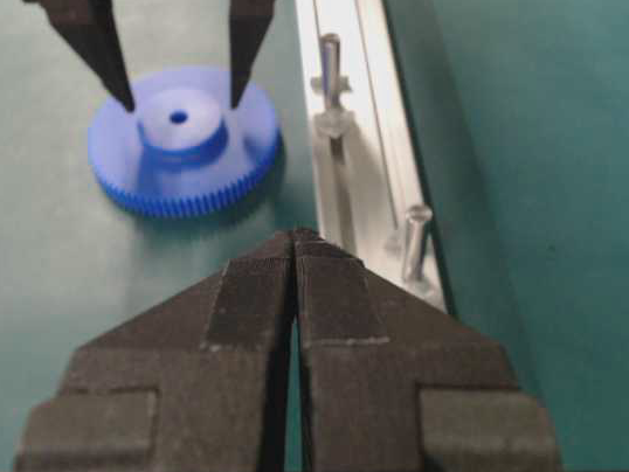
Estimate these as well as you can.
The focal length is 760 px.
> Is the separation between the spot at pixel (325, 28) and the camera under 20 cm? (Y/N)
N
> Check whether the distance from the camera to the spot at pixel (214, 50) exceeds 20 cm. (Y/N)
Y
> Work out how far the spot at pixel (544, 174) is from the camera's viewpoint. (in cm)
I'd estimate 47.7 cm.
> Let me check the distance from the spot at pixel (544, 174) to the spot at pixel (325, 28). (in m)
Just about 0.184 m.
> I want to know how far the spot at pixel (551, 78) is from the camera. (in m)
I'd estimate 0.528 m.
